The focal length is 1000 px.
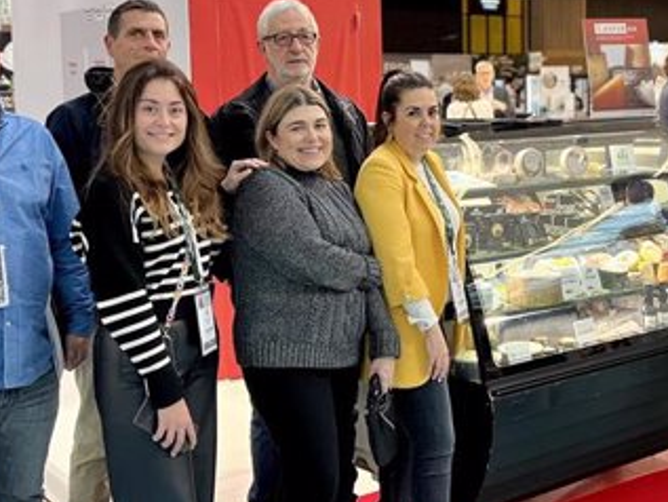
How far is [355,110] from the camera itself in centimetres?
281

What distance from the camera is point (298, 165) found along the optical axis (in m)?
2.38

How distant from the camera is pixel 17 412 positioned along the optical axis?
2.47 m

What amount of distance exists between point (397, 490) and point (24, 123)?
1404 mm

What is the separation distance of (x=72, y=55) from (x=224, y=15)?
138 centimetres

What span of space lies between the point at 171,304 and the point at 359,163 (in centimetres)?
79

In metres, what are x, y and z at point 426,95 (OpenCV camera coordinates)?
(0.24, -0.40, 2.55)

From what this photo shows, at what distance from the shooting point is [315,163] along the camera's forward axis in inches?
93.8

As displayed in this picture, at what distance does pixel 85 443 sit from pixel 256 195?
1.03m

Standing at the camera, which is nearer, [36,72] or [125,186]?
[125,186]

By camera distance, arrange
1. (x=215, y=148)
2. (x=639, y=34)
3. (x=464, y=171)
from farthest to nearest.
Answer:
(x=639, y=34), (x=464, y=171), (x=215, y=148)

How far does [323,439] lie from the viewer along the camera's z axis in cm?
240

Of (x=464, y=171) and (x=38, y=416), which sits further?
(x=464, y=171)

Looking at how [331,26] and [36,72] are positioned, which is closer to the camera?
[331,26]

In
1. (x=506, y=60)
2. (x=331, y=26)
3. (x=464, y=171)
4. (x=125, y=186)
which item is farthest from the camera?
(x=506, y=60)

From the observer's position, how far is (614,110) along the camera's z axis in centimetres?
807

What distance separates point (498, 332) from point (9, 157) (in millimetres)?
1435

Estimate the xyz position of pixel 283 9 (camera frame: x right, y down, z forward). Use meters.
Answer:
(-0.13, -0.64, 2.66)

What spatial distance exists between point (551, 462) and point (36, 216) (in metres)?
1.64

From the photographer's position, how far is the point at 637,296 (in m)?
3.26

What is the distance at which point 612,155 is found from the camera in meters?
3.42

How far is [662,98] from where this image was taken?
18.1 ft

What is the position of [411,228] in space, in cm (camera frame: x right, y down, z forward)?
(20, -6, 255)
